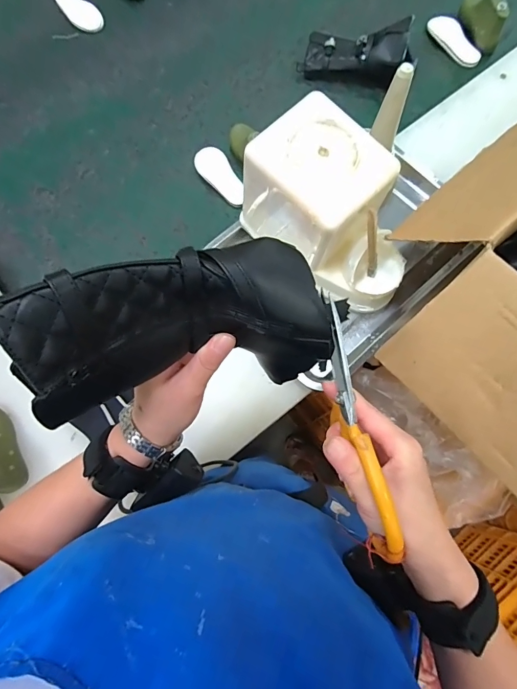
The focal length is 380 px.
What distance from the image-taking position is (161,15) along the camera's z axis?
828 mm

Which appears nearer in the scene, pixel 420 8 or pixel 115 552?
pixel 115 552

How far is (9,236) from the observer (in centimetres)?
69.2

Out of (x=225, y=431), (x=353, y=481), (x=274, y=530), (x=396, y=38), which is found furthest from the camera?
(x=396, y=38)

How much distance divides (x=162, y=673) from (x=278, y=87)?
907 millimetres

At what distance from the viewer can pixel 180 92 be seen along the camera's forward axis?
755 millimetres

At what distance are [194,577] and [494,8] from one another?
1.03 m

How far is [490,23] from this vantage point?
74.6cm

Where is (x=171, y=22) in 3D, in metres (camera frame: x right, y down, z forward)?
(-0.182, -0.667, 0.817)

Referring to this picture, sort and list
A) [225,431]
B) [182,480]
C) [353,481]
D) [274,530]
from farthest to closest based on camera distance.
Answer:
[225,431] > [182,480] > [274,530] > [353,481]

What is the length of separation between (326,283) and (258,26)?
0.64 m

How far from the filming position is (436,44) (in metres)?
0.80

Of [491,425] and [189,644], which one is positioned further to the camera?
[491,425]

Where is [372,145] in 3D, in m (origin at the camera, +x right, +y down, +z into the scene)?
(0.132, -0.229, 0.451)

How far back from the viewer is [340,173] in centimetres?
44.9

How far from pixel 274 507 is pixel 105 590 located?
171 mm

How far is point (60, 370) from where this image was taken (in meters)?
0.19

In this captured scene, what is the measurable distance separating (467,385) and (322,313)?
240 mm

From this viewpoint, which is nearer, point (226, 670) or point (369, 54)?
point (226, 670)

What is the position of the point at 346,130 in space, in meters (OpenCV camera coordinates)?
(0.104, -0.251, 0.459)

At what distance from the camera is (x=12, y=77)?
30.34 inches

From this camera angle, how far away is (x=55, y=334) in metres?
0.19

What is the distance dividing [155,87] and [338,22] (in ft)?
1.32
